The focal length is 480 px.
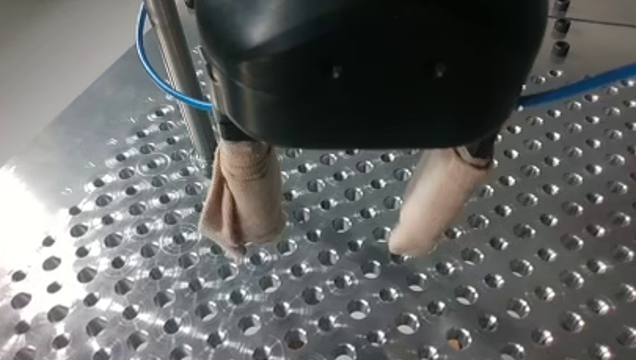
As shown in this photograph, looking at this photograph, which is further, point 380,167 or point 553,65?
point 553,65

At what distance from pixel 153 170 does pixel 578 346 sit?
0.214 metres

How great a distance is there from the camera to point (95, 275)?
0.214m

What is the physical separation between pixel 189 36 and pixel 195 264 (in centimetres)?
20.1

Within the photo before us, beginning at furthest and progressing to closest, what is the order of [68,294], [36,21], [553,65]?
[36,21]
[553,65]
[68,294]

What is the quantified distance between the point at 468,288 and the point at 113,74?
261mm

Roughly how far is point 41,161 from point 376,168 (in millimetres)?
185

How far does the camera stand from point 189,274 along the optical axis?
211 millimetres

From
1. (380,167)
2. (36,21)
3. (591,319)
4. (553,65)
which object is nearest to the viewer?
(591,319)

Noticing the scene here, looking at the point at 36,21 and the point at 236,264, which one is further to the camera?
the point at 36,21

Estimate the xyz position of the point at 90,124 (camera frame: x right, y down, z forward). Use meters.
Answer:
(-0.136, -0.033, 0.287)

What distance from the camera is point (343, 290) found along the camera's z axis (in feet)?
0.659

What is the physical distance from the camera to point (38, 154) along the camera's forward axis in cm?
27.1

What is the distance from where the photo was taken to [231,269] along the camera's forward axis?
212 millimetres

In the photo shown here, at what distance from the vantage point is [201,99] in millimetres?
228

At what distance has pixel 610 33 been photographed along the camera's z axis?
322 millimetres

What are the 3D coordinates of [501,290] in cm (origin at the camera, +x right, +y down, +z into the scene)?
(7.6, 4.6, 19.7)

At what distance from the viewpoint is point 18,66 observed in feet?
1.115

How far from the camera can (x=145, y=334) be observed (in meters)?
0.193

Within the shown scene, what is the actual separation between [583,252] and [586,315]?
31mm

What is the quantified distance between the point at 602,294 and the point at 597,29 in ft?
0.700

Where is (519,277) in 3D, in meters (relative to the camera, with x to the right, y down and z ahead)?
(0.085, 0.041, 0.200)
